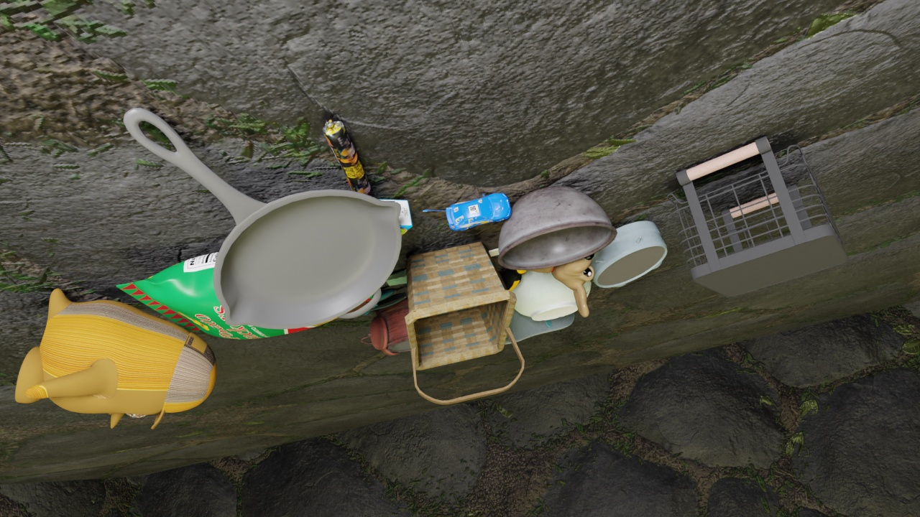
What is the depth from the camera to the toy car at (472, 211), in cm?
74.5
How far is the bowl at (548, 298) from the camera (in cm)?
112.8
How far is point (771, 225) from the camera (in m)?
0.794
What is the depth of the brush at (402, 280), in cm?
96.8
